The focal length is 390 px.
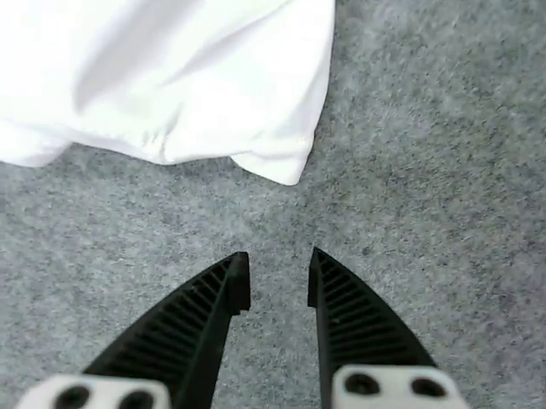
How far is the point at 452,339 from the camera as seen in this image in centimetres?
19.0

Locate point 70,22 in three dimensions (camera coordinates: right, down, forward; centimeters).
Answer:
(-4.4, -4.1, 9.0)

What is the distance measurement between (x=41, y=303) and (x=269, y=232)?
112 mm

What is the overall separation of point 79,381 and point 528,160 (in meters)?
0.169

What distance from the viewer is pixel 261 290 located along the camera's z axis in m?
0.179

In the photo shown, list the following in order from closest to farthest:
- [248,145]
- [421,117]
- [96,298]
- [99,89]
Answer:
[99,89] → [248,145] → [421,117] → [96,298]

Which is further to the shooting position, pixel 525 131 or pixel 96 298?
pixel 96 298

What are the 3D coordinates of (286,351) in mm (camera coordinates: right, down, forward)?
(12, 76, 195)

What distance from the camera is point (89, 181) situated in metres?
0.156

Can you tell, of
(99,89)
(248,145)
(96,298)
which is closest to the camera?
(99,89)

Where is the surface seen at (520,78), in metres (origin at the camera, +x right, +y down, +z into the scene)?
(0.094, -0.044, 0.141)

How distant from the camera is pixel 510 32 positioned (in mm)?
135

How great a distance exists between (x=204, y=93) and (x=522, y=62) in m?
0.114

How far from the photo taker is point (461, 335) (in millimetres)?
189

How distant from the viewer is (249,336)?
0.626ft

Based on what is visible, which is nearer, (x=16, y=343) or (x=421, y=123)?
(x=421, y=123)

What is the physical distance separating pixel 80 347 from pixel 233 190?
0.376 ft

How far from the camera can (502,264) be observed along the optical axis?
17.4 cm

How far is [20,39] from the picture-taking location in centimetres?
9.2

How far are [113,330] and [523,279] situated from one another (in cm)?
19.3

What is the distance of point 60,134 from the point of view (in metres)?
0.107

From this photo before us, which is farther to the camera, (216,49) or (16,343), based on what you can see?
(16,343)

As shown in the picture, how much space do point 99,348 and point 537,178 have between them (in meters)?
0.212
